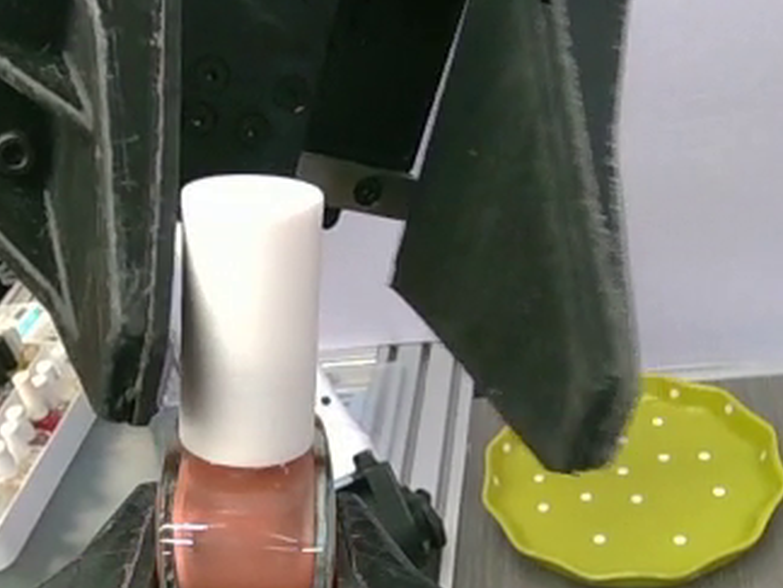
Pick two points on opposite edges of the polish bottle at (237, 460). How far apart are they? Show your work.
Actual size ≈ 2.0 cm
Edge pixels: (165, 460), (327, 460)
Size in pixels = 327 - 165 = 162 px
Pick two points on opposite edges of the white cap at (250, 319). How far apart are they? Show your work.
Actual size ≈ 3.3 cm
Edge pixels: (248, 465), (252, 177)
Size in pixels = √((252 - 248)² + (465 - 177)²) = 288 px
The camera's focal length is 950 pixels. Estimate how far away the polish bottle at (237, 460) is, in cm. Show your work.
Distance = focal length × actual size / size in pixels = 950 × 2.0 / 162 = 11.7 cm
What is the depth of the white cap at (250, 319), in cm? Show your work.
Distance = focal length × actual size / size in pixels = 950 × 3.3 / 288 = 10.9 cm
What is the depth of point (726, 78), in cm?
63.8
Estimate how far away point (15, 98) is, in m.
0.152
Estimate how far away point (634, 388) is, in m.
0.116
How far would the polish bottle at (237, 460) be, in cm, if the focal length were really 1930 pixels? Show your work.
Distance = focal length × actual size / size in pixels = 1930 × 2.0 / 162 = 23.8 cm
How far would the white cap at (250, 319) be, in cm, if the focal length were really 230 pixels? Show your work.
Distance = focal length × actual size / size in pixels = 230 × 3.3 / 288 = 2.6 cm
